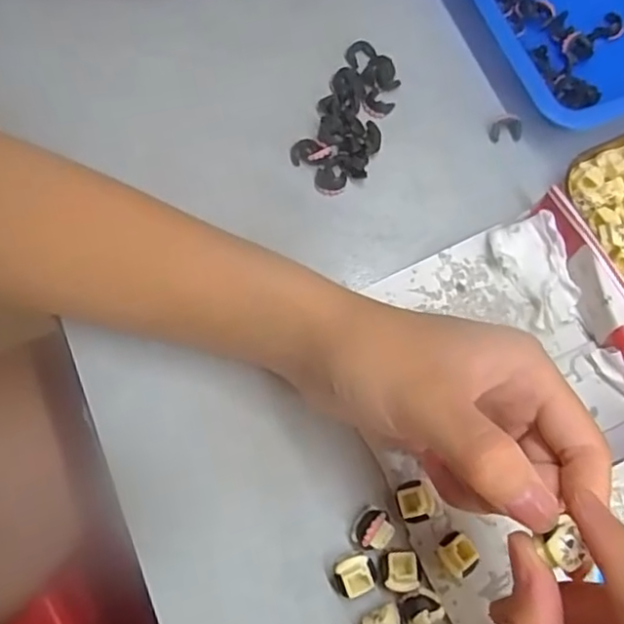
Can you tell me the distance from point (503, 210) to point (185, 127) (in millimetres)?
169

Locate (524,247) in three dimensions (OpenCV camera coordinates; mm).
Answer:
(102, -31, 296)

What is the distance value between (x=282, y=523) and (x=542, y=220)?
180 mm

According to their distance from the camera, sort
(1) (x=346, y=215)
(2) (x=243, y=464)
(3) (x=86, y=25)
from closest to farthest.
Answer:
(2) (x=243, y=464), (1) (x=346, y=215), (3) (x=86, y=25)

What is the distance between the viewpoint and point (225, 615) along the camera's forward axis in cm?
26.2

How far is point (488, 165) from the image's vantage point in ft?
1.04

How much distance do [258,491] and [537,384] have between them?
0.417 ft

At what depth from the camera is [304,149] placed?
319mm

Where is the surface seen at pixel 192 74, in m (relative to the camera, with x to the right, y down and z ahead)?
(-0.063, -0.127, 0.337)

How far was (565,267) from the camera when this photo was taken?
11.47 inches

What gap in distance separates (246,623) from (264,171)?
8.04 inches

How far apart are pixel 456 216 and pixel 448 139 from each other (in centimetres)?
4.5

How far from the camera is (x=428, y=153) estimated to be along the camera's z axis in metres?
0.32

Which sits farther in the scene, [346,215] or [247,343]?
[346,215]

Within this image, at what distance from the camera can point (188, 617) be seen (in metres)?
0.26

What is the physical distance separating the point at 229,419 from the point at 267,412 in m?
0.02

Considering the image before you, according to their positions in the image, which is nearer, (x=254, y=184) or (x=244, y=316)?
(x=244, y=316)

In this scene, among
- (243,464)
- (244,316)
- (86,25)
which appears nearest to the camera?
(244,316)

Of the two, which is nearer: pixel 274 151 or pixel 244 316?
pixel 244 316

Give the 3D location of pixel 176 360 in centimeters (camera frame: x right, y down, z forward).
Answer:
(-6.0, 2.1, 29.2)

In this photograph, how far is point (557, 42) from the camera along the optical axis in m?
0.33

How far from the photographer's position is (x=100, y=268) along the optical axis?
0.25m

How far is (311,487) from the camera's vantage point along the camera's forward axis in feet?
0.90
